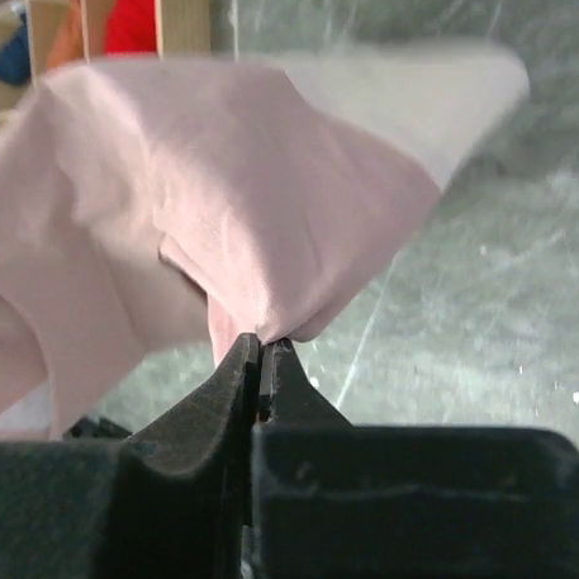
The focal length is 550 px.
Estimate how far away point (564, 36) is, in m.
0.28
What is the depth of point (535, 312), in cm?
31.0
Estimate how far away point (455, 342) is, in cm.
34.6
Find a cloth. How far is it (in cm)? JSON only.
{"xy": [199, 191], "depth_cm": 17.7}
